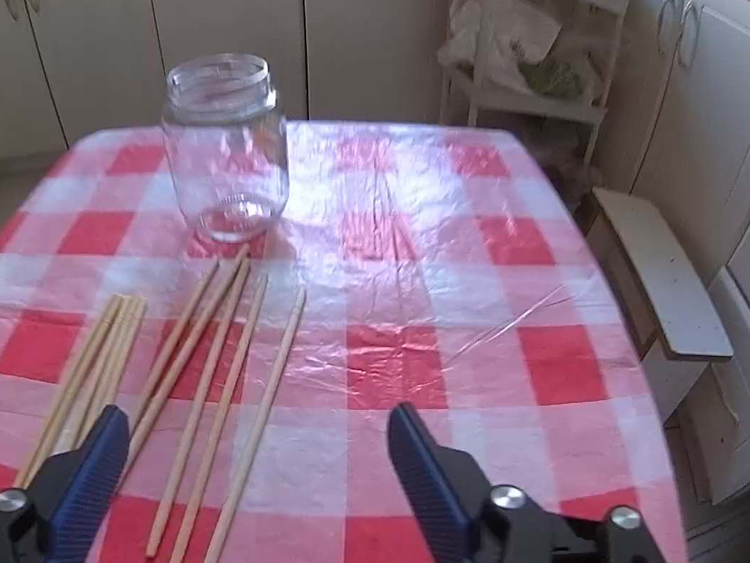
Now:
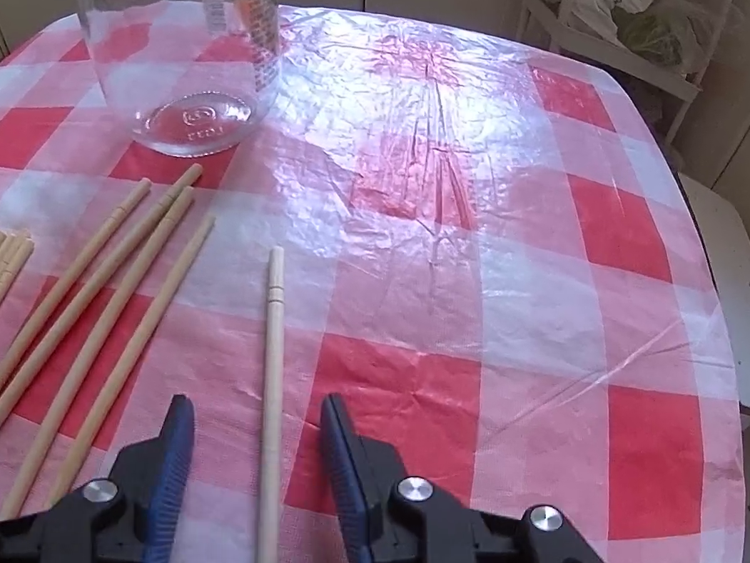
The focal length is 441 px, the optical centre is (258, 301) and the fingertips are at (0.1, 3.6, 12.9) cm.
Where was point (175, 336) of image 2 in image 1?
[264, 339]
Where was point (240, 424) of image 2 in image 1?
[313, 375]
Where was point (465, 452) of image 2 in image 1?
[436, 370]
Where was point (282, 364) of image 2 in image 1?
[327, 344]
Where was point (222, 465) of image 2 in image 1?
[309, 397]
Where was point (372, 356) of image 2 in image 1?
[375, 332]
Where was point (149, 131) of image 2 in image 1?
[206, 226]
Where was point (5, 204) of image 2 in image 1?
[111, 279]
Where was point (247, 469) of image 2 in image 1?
[324, 396]
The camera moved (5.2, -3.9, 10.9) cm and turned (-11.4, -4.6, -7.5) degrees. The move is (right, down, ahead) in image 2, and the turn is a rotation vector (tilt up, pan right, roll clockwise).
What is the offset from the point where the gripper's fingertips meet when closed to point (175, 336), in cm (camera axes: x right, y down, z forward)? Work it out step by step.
Same point in image 1: (264, 339)
Lens distortion: small
With the camera's turn undone = (264, 339) rotated by (11.4, 4.6, 7.5) degrees = (300, 254)
Shift in x = 300 - 175 = 125 px
Pixels from centre = 300 - 258 = 42 px
Depth = (focal length · move right - pixels from centre · move ahead) / shift = (441 · 5.2 - 42 · 10.9) / 125 = (2293.2 - 457.8) / 125 = 1835.4 / 125 = 14.7 cm
Right of the camera = (x - centre x) · depth / focal length = (175 - 258) · 14.7 / 441 = -2.8 cm
Down from the camera = (y - centre y) · depth / focal length = (336 - 301) · 14.7 / 441 = 1.2 cm
Offset = (right, down, depth) - fingertips = (-2.8, 1.2, 14.7) - (0.1, 3.6, 12.9) = (-2.9, -2.4, 1.8) cm
If I closed now, would that point be between the fingertips? no
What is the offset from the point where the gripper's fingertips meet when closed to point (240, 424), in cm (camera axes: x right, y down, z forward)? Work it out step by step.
Same point in image 1: (313, 375)
Lens distortion: small
With the camera's turn undone = (313, 375) rotated by (11.4, 4.6, 7.5) degrees = (344, 296)
Shift in y = 296 - 424 = -128 px
Pixels from centre = 296 - 301 = -5 px
Depth = (focal length · move down - pixels from centre · move ahead) / shift = (441 · (-3.9) - (-5) · 10.9) / (-128) = (-1719.9 - (-54.5)) / (-128) = -1665.4 / (-128) = 13.0 cm
Right of the camera = (x - centre x) · depth / focal length = (240 - 258) · 13.0 / 441 = -0.5 cm
Down from the camera = (y - centre y) · depth / focal length = (424 - 301) · 13.0 / 441 = 3.6 cm
Offset = (right, down, depth) - fingertips = (-0.5, 3.6, 13.0) - (0.1, 3.6, 12.9) = (-0.6, 0.0, 0.1) cm
If I closed now, would that point be between the fingertips? yes
